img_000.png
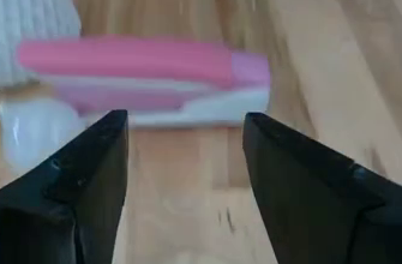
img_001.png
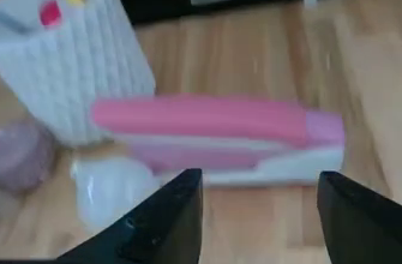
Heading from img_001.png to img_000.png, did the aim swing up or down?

down

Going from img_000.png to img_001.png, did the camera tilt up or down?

up

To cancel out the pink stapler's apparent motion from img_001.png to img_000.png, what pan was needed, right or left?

left

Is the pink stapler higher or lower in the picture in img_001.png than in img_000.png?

lower

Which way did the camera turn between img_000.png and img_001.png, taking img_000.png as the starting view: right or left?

left

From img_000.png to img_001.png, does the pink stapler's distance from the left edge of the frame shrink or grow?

grow

